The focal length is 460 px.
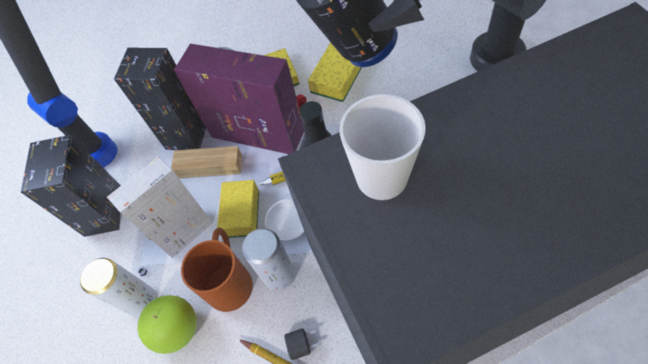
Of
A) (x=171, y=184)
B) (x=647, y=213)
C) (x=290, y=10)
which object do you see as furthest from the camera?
(x=290, y=10)

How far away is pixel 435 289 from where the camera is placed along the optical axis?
1.451 ft

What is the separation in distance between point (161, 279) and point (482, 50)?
0.719 meters

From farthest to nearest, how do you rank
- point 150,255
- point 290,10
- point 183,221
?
point 290,10
point 150,255
point 183,221

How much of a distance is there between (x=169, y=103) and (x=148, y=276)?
291 mm

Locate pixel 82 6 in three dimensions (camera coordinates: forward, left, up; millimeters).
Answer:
(1148, 599, 438)

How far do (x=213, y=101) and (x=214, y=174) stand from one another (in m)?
0.141

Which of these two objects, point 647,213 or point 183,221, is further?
point 183,221

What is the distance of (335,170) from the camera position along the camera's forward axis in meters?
0.520

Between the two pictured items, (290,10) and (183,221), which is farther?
(290,10)

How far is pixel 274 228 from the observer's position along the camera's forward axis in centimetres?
78.1

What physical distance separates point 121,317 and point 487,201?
23.30 inches

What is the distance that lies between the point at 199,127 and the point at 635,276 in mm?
766

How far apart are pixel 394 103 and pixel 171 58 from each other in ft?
1.517

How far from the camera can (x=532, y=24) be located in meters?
1.847

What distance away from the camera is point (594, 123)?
51.3cm

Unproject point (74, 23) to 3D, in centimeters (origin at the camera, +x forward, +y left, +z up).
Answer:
(111.8, 60.3, 38.4)

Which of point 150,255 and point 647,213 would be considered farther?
point 150,255

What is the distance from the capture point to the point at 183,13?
1093 mm

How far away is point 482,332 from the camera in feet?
1.372

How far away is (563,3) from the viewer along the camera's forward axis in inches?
74.30

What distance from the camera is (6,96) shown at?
1.019 metres

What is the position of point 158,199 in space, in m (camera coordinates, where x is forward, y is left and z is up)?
(0.666, 0.238, -0.026)
